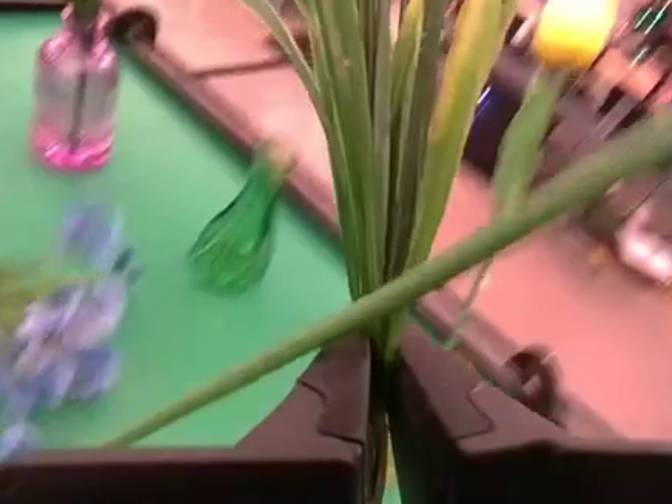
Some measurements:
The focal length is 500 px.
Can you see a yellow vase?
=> no
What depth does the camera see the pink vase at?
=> 38.5cm
